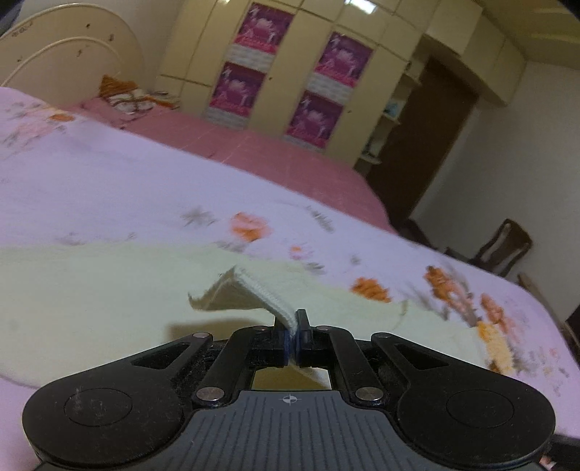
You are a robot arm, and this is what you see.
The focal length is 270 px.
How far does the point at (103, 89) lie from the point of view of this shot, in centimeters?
117.8 centimeters
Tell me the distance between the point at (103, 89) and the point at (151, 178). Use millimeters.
1621 millimeters
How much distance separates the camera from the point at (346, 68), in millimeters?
1963 millimeters
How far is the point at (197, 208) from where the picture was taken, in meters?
0.315 meters
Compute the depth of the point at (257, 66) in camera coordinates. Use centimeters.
194.1 centimeters
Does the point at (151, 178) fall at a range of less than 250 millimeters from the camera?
nope
